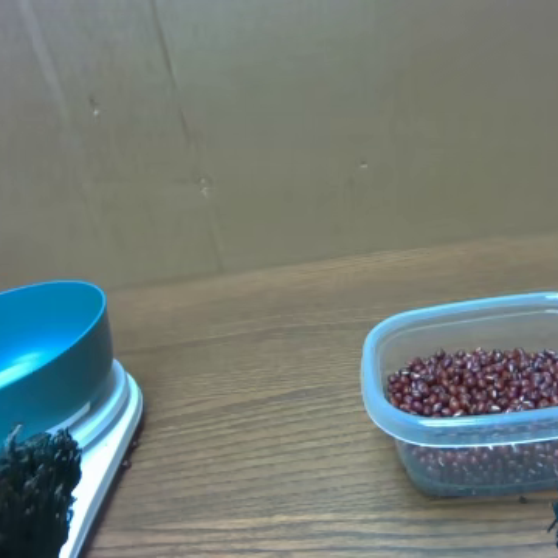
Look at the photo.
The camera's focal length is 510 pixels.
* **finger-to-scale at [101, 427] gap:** 309 millimetres
